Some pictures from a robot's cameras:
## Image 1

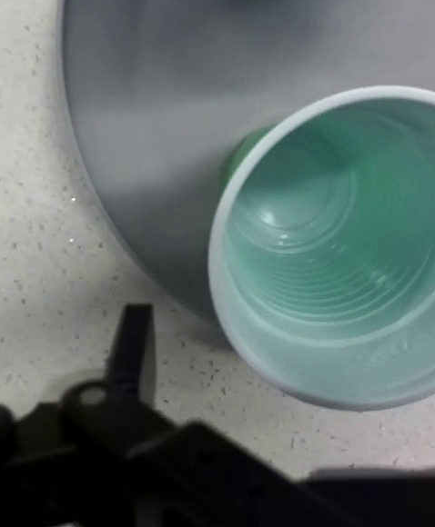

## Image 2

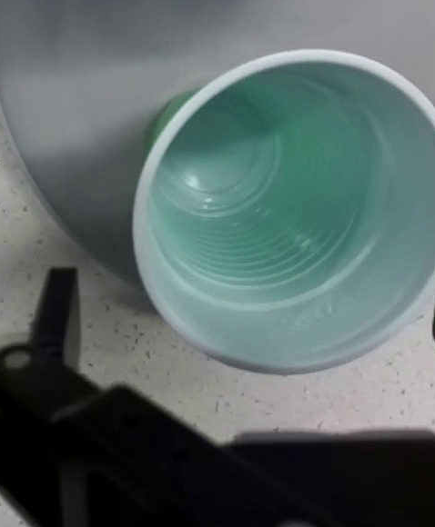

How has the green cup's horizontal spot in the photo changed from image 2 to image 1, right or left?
right
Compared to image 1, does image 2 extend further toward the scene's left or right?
right
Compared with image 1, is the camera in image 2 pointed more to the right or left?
right
